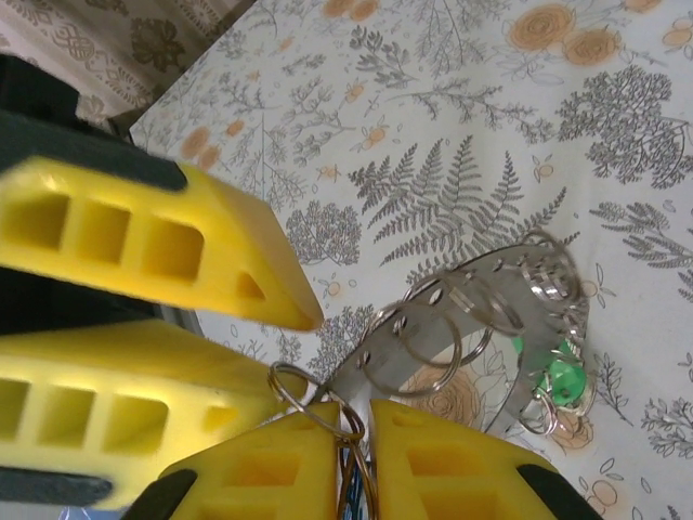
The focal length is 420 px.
### How far is point column 588, row 57 from me, looking through this camera, in cm? Digits only.
25.5

### What's the z-distance of point column 142, row 392 from the camera, in cm? Digits only.
7.5

### How far away from the viewer does point column 404, row 275 sit, in cm? Digits only.
25.3

### Guess how far point column 473, row 40 is from the lens. Give it in cm. Digits only.
30.7

